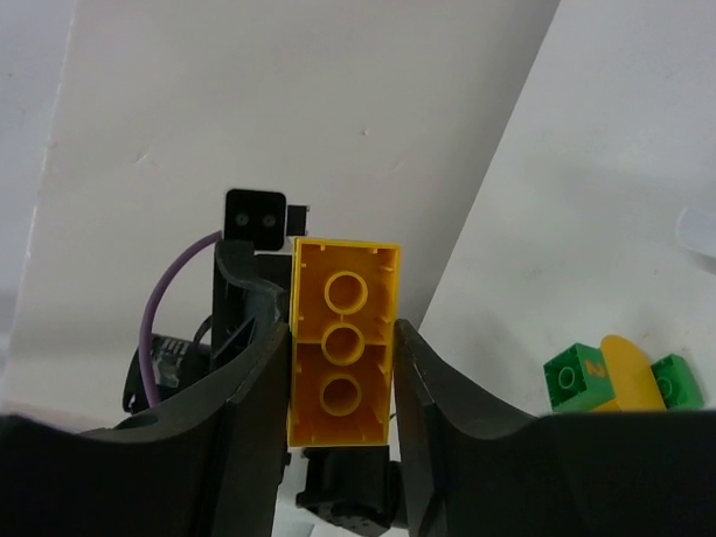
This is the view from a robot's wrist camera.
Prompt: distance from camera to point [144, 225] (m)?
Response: 0.63

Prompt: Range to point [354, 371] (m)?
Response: 0.14

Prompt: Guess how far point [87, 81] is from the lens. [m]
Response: 0.57

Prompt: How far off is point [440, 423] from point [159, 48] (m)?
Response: 0.64

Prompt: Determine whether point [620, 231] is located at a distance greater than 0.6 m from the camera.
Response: no

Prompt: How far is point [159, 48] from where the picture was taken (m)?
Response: 0.57

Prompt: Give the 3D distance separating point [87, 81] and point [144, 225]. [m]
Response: 0.19

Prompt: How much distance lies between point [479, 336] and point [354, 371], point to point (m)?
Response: 0.40

